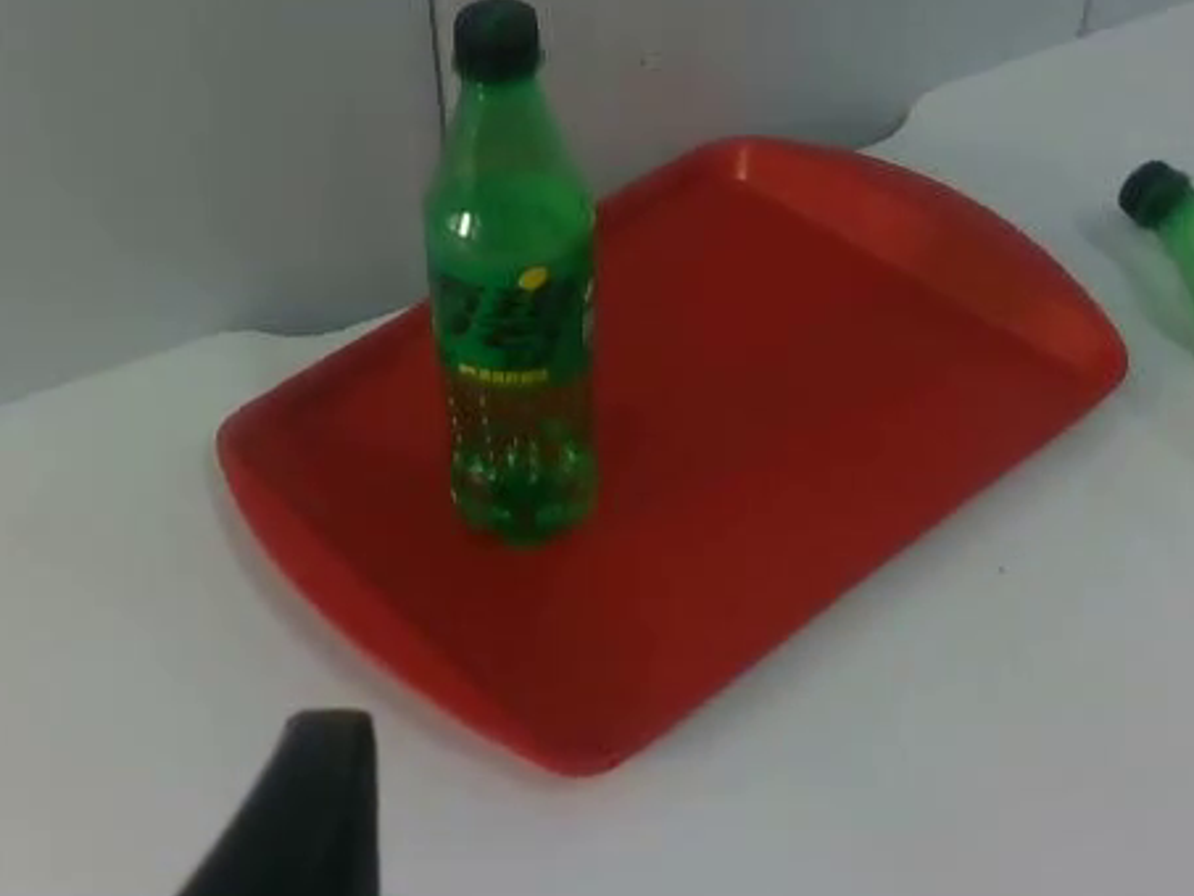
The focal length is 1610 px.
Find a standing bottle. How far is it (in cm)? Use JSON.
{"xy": [512, 349], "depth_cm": 60.7}
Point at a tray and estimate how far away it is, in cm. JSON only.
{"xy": [831, 375], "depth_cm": 75.5}
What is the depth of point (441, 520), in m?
0.704
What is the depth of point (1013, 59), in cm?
94.2
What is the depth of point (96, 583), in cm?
69.9
